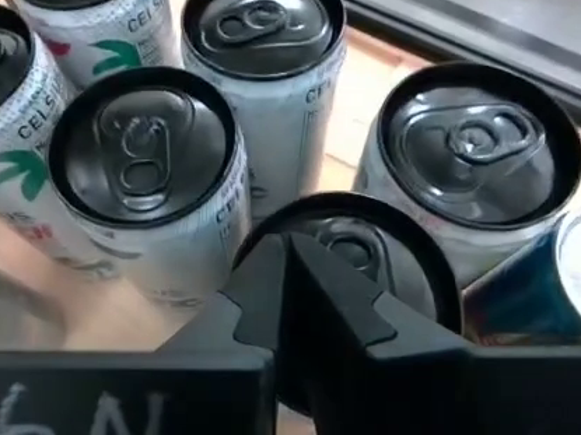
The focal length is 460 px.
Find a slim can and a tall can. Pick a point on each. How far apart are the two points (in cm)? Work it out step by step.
Slim can: pixel (146, 150), depth ≈ 12.7 cm
Tall can: pixel (472, 157), depth ≈ 12.2 cm
Offset in the image plane ≈ 8.9 cm
Depth offset = 12.7 − 12.2 = 0.5 cm
Distance = √(offset in the image plane² + depth offset²) = √(8.9² + 0.5²) = 8.9 cm
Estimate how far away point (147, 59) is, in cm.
18.5
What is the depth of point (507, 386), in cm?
3.6
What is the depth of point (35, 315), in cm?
22.1
